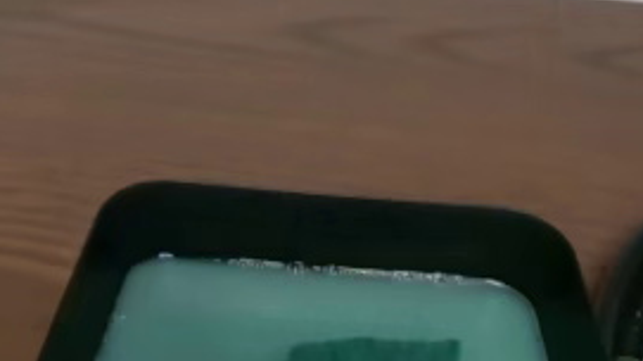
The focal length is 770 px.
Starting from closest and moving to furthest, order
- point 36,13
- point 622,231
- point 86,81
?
1. point 622,231
2. point 86,81
3. point 36,13

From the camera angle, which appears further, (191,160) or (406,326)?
(191,160)

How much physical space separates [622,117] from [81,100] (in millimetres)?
316

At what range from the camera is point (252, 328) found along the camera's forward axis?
30.6cm

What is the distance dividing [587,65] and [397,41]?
125 mm

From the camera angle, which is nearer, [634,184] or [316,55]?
[634,184]

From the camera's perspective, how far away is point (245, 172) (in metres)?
0.39

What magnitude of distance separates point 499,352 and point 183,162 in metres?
0.18

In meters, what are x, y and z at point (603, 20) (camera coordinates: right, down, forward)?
(0.206, -0.118, 0.568)

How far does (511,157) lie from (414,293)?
127mm

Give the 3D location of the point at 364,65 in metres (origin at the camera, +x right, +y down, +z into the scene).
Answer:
(0.027, -0.074, 0.489)

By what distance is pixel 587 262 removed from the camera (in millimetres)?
359

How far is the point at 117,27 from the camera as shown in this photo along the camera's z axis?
1.661ft

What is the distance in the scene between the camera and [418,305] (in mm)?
323

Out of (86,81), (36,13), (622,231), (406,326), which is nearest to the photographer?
(406,326)

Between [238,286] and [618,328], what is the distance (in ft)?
0.49

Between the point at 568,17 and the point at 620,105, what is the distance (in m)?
0.12

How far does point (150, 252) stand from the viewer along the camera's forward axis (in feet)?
1.07

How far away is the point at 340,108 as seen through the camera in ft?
1.47

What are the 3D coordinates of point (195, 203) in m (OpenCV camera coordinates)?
(-0.052, 0.009, 0.319)

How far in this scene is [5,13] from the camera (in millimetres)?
511

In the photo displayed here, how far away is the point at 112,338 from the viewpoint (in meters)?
0.30
